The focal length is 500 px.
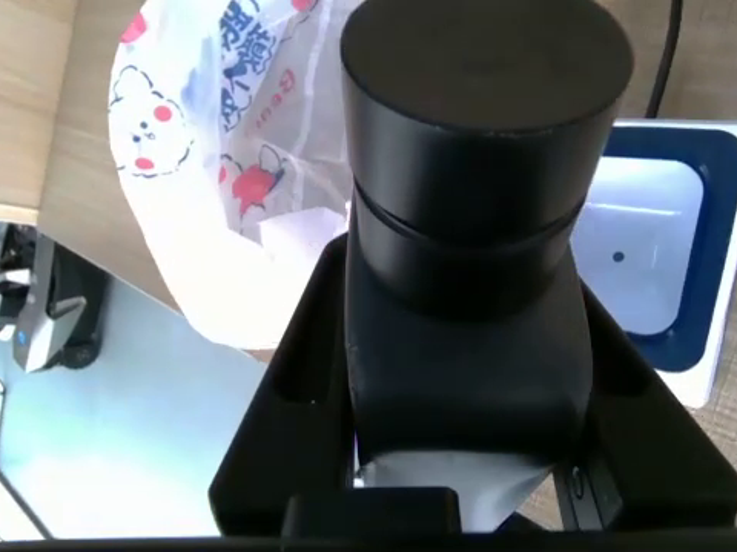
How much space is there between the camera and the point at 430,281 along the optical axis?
0.234 feet

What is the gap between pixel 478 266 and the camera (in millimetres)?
67

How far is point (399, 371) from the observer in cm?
7.5

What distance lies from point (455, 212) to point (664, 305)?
198 millimetres

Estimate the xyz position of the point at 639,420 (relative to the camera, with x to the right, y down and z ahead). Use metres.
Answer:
(0.042, 0.023, 0.076)

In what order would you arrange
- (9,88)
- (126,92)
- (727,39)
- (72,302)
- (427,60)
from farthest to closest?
(72,302) → (9,88) → (126,92) → (727,39) → (427,60)

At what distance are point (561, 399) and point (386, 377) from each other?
2.6 cm

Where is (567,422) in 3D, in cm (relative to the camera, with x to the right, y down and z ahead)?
(2.9, 2.2, 7.2)

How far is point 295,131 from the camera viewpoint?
0.39 m

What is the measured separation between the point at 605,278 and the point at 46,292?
1867 millimetres

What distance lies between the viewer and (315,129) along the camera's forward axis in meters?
0.38

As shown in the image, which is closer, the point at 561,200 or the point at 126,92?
the point at 561,200

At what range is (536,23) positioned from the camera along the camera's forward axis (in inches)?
2.39

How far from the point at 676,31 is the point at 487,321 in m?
0.25

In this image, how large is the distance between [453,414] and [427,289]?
19 mm

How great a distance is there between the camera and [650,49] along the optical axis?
0.825 feet

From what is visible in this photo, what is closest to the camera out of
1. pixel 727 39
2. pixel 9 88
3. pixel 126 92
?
pixel 727 39

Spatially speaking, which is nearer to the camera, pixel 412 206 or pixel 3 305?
pixel 412 206

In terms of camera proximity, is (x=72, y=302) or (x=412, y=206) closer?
(x=412, y=206)

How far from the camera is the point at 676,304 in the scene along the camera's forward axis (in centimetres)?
21.0

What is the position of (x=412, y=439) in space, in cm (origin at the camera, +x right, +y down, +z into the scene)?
(0.7, 2.5, 7.6)

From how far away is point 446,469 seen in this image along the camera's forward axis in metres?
0.08

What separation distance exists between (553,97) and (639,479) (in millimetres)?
53
